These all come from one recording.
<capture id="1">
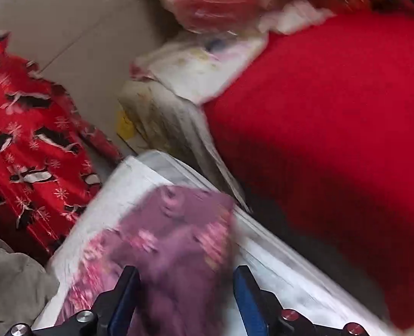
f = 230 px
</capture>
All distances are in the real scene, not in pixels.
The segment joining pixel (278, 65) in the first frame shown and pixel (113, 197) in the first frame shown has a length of 219 millimetres.
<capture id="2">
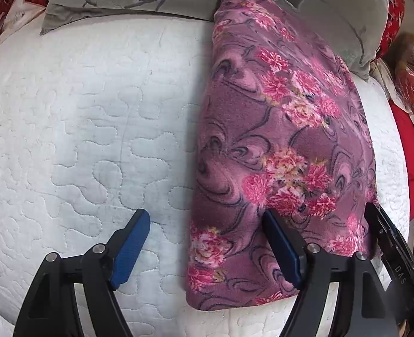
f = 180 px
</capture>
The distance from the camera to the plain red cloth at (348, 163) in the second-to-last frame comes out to 146 millimetres.
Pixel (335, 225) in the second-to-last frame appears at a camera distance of 182 millimetres.
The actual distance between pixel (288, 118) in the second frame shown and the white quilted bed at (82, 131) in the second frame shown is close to 152 millimetres.
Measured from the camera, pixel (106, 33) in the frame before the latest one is 460 millimetres away.
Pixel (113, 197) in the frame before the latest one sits 194 millimetres from the camera.
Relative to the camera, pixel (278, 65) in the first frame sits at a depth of 235 millimetres.
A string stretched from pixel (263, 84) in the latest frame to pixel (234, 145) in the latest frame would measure 53 millimetres.
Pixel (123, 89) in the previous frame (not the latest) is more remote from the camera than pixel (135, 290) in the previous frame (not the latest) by 398 millimetres.
